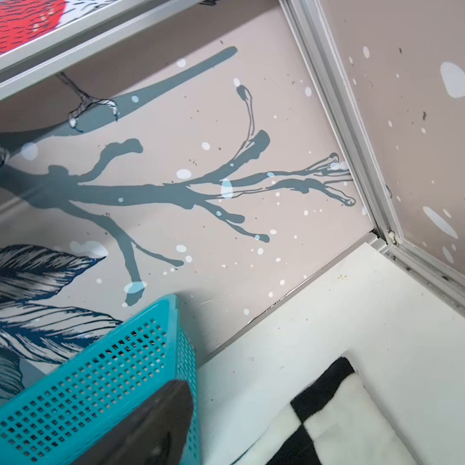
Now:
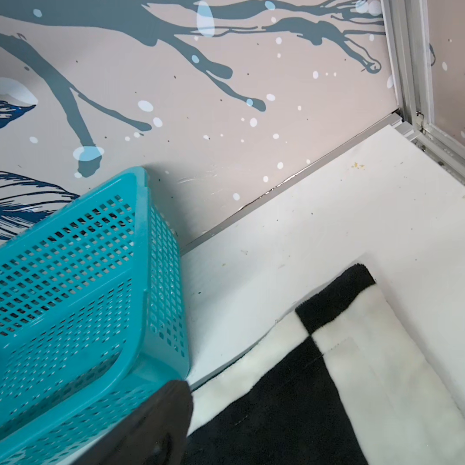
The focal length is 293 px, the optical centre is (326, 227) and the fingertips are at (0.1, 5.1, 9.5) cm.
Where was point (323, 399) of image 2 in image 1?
out of view
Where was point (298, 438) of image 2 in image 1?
out of view
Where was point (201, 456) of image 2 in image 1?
out of view
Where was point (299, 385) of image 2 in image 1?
out of view
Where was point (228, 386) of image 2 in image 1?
out of view
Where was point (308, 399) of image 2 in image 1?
out of view
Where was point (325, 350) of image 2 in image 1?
[315, 437]
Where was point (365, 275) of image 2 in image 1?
[347, 366]
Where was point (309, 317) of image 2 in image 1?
[302, 407]
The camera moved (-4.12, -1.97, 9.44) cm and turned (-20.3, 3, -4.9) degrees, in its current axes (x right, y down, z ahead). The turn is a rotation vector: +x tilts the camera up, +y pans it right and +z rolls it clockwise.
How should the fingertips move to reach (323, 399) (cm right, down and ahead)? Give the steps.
Same point in image 1: out of view, so can't triangulate
Depth by eye: about 24.4 cm
Right of the camera: about -0.2 cm
Down from the camera: about 13.4 cm
Offset = (right, down, depth) - fingertips = (-0.2, 13.4, 24.4) - (0.1, 5.1, 9.5) = (-0.3, 8.3, 14.9) cm
Between the fingers? no
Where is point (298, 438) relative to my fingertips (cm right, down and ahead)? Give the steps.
Same point in image 1: out of view, so can't triangulate
Depth by eye: about 23.4 cm
Right of the camera: about -2.3 cm
Down from the camera: about 15.7 cm
Offset = (right, down, depth) - fingertips = (-2.3, 15.7, 23.4) - (0.1, 5.1, 9.5) = (-2.4, 10.6, 13.9) cm
Between the fingers? no
